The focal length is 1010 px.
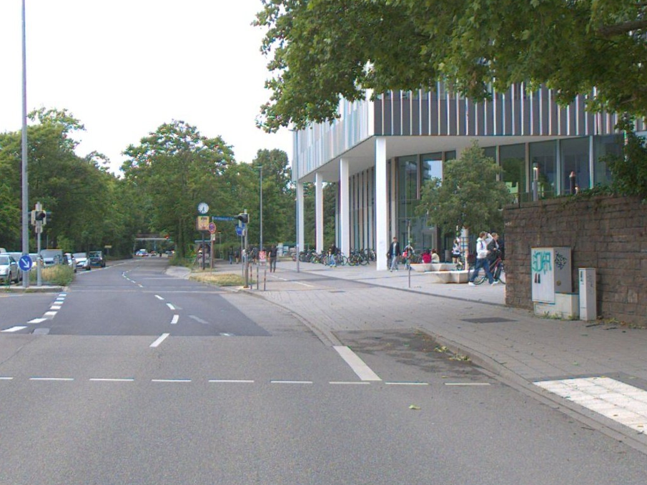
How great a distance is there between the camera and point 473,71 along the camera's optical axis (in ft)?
49.8

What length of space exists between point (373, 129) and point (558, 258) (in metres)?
43.8

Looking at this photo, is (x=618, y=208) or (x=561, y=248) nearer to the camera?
(x=618, y=208)

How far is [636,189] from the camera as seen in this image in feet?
57.9

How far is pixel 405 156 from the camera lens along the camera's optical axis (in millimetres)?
78373

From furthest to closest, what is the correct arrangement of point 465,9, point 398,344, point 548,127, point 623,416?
point 548,127
point 398,344
point 465,9
point 623,416

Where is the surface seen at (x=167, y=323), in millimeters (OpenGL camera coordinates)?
(-3423, -1678, -21956)

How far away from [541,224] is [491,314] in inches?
87.9

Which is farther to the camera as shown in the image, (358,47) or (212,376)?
(358,47)

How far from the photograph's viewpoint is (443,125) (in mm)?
64421

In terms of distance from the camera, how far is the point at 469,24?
1384cm

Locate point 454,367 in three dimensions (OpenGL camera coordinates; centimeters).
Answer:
(178, -163, -1381)

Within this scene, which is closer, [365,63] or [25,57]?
[365,63]

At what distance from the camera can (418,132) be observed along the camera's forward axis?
64.0m

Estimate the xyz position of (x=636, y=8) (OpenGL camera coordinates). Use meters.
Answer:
(3.86, 2.77, -12.70)

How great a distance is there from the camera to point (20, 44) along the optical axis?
128ft

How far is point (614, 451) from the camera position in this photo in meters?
7.94

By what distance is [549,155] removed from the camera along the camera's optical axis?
8045 cm

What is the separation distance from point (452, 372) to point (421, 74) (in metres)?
10.3

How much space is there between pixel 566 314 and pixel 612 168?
3.56 m

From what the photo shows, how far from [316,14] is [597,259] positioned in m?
7.03

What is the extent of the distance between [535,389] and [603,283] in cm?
849

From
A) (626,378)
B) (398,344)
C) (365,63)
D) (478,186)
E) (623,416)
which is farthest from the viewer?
(478,186)
